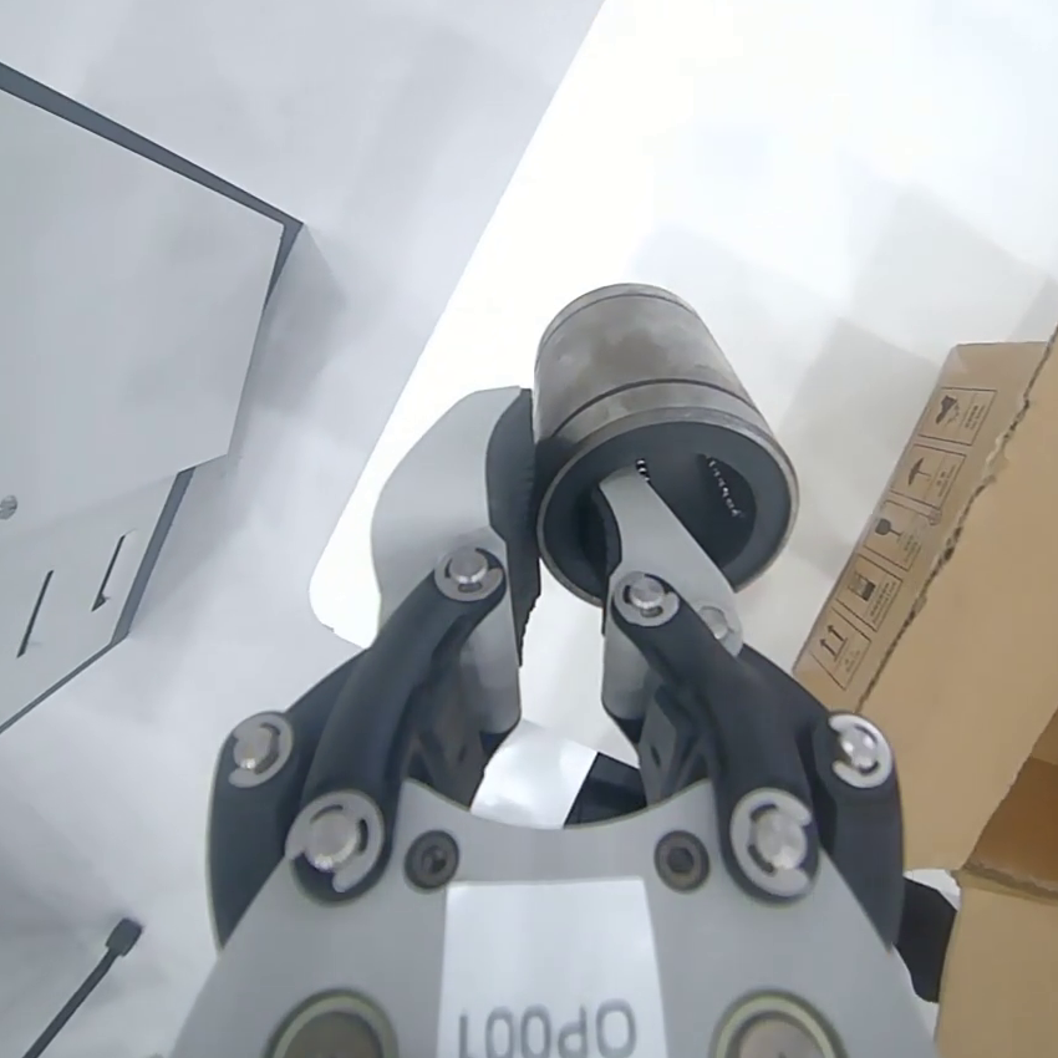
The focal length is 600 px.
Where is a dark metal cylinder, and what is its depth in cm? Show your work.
Location: (632, 379)
Edge pixels: (537, 452), (767, 425)
Size in the image = √((767 − 537)² + (452 − 425)²) = 232 px
Actual size ≈ 4.6 cm
Distance from the camera = focal length × actual size / size in the image = 600 × 4.6 / 232 = 11.9 cm
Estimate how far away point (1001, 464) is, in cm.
15.9
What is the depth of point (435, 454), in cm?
11.2
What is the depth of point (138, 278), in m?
0.565
